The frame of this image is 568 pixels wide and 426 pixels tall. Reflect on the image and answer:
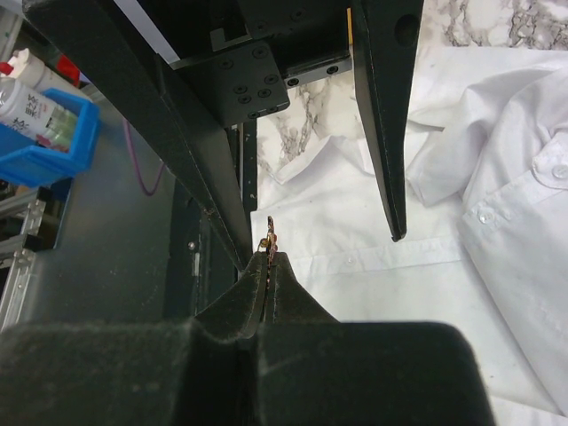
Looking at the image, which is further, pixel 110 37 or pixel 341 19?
pixel 341 19

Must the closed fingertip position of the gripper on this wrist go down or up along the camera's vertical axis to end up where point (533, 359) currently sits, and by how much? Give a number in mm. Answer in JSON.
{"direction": "down", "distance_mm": 97}

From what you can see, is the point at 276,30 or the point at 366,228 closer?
the point at 276,30

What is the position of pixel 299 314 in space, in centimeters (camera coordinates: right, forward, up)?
(0.3, 8.2, -2.3)

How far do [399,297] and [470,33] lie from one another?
1.163ft

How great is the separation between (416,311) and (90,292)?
0.540 m

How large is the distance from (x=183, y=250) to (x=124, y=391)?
530 millimetres

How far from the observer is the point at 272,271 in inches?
4.67

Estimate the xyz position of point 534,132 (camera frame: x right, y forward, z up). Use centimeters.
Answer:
(20.7, 28.7, 6.8)

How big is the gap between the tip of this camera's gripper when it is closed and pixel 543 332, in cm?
24.5

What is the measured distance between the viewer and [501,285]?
0.289 metres

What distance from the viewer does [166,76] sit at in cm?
11.9

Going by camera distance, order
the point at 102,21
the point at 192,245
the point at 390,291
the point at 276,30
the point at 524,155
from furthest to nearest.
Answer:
the point at 192,245 > the point at 390,291 > the point at 524,155 > the point at 276,30 > the point at 102,21

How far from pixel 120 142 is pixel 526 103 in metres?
0.707

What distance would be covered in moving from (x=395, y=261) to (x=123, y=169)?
556 millimetres

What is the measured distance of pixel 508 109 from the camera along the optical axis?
30.0 cm

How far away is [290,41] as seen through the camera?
0.143 meters

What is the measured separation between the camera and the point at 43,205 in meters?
0.763

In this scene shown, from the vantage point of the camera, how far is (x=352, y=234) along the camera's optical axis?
0.420 m

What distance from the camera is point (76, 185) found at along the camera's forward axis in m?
0.747

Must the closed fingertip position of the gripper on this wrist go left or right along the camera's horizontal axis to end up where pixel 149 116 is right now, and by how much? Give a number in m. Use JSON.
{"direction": "left", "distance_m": 0.041}

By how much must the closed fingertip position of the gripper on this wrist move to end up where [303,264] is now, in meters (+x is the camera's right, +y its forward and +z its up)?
(0.027, 0.287, -0.043)

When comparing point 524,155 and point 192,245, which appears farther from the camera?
point 192,245

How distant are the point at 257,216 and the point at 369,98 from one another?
0.373 meters

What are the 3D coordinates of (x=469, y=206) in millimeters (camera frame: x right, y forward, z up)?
(165, 312, 8)

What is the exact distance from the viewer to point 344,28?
14.4 cm

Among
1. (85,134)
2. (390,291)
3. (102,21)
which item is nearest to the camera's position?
(102,21)
